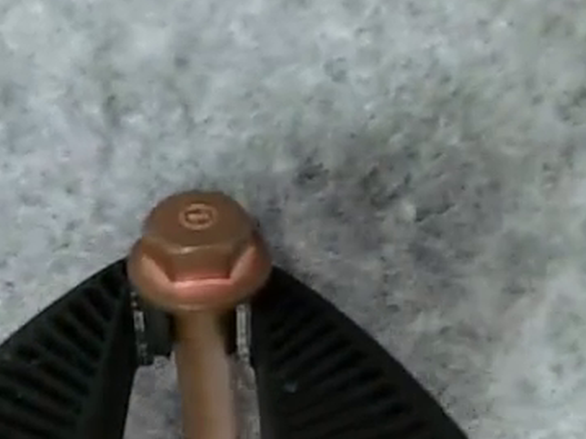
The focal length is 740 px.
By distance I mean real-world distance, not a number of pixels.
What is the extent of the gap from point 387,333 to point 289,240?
2.5 centimetres

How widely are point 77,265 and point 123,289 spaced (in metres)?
0.010

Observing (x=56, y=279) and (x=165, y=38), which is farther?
(x=56, y=279)

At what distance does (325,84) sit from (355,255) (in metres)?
0.029

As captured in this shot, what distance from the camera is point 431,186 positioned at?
114mm

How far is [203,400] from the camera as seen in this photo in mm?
119

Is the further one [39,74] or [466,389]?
[466,389]

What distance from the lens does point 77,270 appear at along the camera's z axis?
0.387ft

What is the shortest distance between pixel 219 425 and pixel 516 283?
53 millimetres

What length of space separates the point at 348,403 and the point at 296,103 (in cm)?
4.0

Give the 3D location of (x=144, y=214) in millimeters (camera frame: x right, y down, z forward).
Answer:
(-23, -1, 113)

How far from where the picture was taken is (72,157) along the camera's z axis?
107mm

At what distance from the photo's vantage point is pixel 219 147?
4.20 inches

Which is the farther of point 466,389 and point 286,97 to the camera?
point 466,389

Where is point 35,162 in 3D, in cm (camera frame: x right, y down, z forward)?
(-3.9, -0.8, 10.8)

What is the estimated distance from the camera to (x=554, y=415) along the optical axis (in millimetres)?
141

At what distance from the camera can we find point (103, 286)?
11.6 centimetres

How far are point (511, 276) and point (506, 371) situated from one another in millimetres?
19

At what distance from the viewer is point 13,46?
0.098 meters

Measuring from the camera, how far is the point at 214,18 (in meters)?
0.097

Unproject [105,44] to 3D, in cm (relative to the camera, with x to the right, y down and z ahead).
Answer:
(-2.6, -2.4, 9.8)
